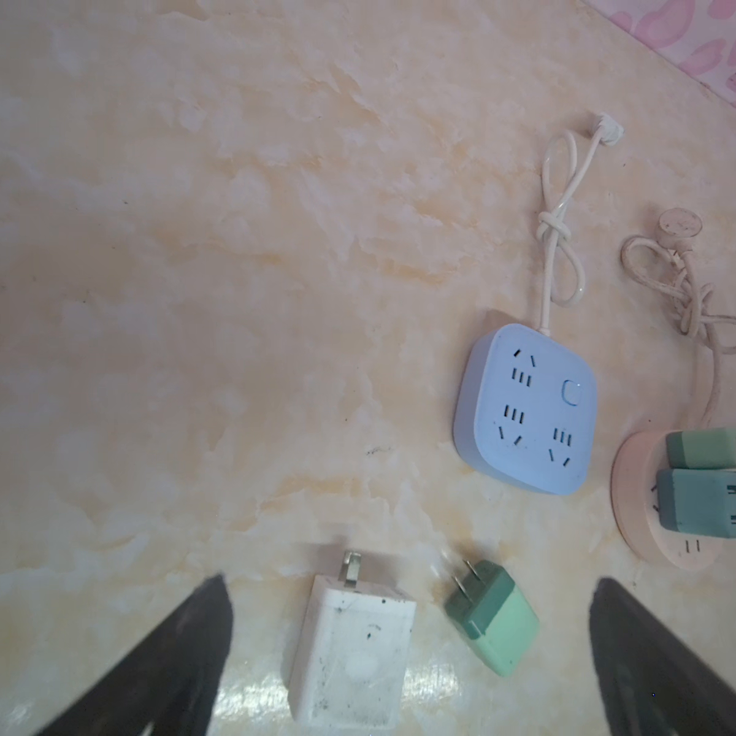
Pushing it away from the image centre, which direction does the blue power strip go: right or left?
right
In a top-to-bottom list of what's in the photo, would the white charger plug near x=352, y=651 be placed ahead of the blue power strip?
no
Picture a shutter sliding down over the image from the top. Which gets covered first: the white charger plug near x=352, y=651 or the blue power strip?
the blue power strip
If you were aiming the camera, would you swing it left or right to put the blue power strip dead centre?
right
If a tracker's offset is estimated x minus true x (rightward positive), and it put the estimate on the loose green charger plug near x=493, y=627 when the truth was the white charger plug near x=352, y=651, is the offset negative or positive?
positive
